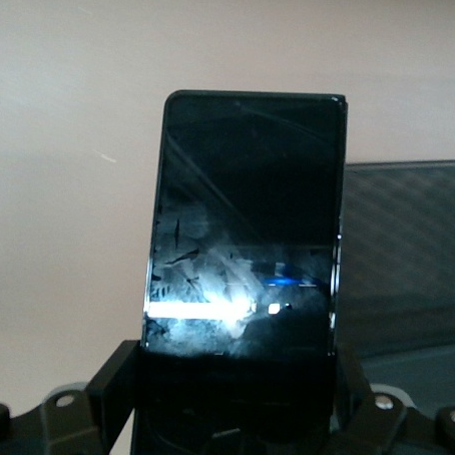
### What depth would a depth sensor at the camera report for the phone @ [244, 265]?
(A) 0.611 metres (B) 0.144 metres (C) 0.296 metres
(B) 0.144 metres

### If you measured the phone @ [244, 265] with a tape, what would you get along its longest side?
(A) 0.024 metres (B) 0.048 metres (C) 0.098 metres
(C) 0.098 metres

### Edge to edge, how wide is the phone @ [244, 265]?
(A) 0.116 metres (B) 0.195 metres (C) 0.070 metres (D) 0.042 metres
(C) 0.070 metres

